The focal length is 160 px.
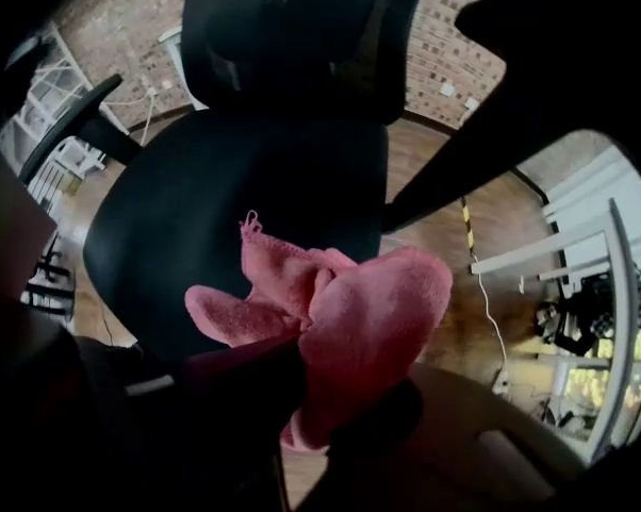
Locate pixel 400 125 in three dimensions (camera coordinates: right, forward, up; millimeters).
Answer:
(611, 936, 996)

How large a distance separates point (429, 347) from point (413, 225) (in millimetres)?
560

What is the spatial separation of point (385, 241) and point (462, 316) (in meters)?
0.530

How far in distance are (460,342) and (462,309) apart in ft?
0.513

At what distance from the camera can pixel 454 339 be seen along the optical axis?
55.3 cm

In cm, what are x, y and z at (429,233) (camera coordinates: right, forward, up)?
(53.7, 69.5, 11.0)

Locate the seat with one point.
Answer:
(214, 190)

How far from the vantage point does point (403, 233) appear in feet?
2.256

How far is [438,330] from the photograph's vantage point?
0.566 meters

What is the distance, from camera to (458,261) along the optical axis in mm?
664

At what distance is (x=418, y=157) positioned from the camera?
84.3 cm

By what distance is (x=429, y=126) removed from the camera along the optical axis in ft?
3.122

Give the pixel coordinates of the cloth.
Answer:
(351,307)

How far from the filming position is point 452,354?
0.532m

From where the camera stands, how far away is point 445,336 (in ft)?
1.828
